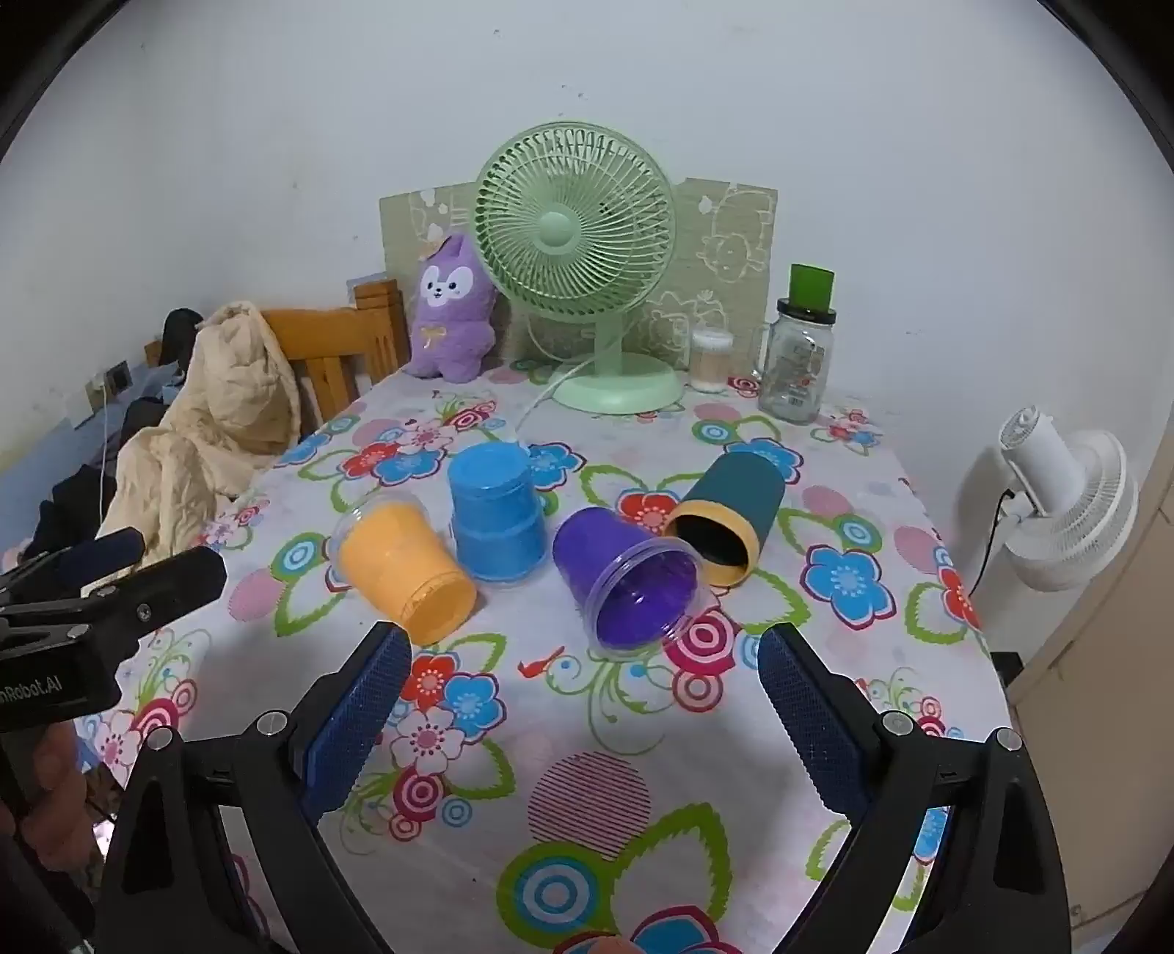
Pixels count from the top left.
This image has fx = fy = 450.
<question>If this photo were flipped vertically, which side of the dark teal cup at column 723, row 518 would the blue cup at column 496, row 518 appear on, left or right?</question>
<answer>Left</answer>
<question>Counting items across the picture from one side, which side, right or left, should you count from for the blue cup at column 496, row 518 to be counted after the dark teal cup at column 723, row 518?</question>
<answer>Right</answer>
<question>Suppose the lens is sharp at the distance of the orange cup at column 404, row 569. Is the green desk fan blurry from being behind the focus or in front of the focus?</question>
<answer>Behind the focus</answer>
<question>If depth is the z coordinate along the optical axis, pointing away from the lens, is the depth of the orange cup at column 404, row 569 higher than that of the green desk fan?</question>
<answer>No</answer>
